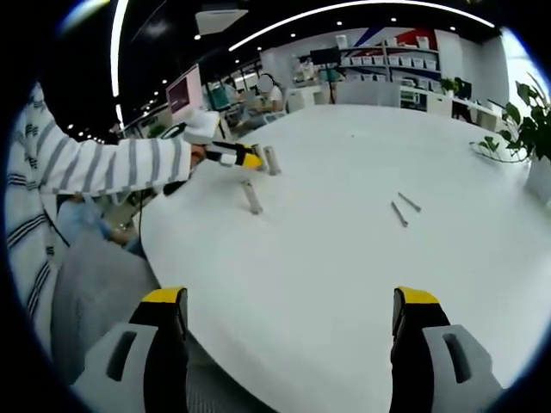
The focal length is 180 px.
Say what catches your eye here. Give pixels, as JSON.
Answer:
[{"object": "striped sleeve", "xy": [103, 168]}]

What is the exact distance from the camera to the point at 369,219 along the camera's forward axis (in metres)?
0.236

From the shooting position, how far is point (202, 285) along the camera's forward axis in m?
0.212

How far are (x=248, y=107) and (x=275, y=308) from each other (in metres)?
3.155

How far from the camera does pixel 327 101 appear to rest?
347.4 centimetres

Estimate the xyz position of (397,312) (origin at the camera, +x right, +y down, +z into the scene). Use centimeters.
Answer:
(6.3, 5.8, 7.6)

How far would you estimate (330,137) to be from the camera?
20.07 inches

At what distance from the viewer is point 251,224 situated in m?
0.285

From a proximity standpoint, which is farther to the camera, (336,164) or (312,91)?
(312,91)

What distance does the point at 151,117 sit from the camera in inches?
143.26

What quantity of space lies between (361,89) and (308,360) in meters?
1.232

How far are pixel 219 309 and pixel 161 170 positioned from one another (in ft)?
0.953

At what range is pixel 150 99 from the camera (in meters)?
3.382

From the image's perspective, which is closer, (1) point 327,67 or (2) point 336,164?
(2) point 336,164

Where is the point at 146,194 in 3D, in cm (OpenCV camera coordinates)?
(-245.2, -25.7, 253.1)

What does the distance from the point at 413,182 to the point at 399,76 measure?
204.09 inches

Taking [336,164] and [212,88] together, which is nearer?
[336,164]

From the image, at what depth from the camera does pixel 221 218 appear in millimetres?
319
